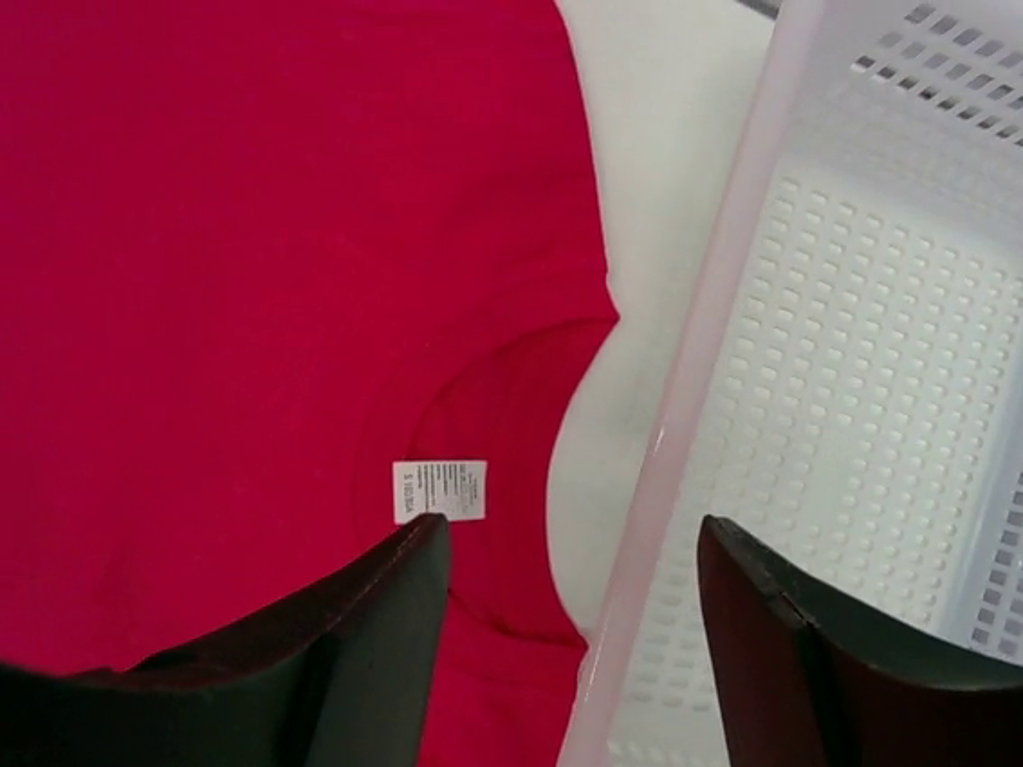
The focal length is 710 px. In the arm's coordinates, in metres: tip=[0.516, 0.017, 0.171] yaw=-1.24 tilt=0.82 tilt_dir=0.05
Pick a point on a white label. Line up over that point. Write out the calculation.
White label: pixel (446, 488)
Where the gripper would land: (469, 453)
Error right in the picture ≈ -0.010 m
Error up in the picture ≈ -0.014 m
Picture right, in the arm's axes = (cos(yaw), sin(yaw)) = (cos(-1.24), sin(-1.24)) = (0.325, -0.946)
Picture up, in the arm's axes = (-sin(yaw), cos(yaw)) = (0.946, 0.325)
Move = error right × picture right + error up × picture up = -0.010 × (0.325, -0.946) + (-0.014) × (0.946, 0.325) = (-0.016, 0.005) m
Target = tip + move = (0.516, 0.017) + (-0.016, 0.005) = (0.500, 0.022) m
Length of the move = √((-0.016)² + 0.005²) = 0.017 m
Lined up to begin with (within 0.02 m)? 0.017 < 0.02, so yes
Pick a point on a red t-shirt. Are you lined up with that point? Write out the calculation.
Red t-shirt: pixel (302, 262)
Where the gripper would land: (469, 453)
Error right in the picture ≈ -0.065 m
Error up in the picture ≈ 0.078 m
Picture right, in the arm's axes = (cos(yaw), sin(yaw)) = (cos(-1.24), sin(-1.24)) = (0.325, -0.946)
Picture up, in the arm's axes = (-sin(yaw), cos(yaw)) = (0.946, 0.325)
Move = error right × picture right + error up × picture up = -0.065 × (0.325, -0.946) + 0.078 × (0.946, 0.325) = (0.053, 0.087) m
Target = tip + move = (0.516, 0.017) + (0.053, 0.087) = (0.569, 0.104) m
Length of the move = √(0.053² + 0.087²) = 0.102 m
Lined up (within 0.02 m)? 0.102 ≥ 0.02, so no
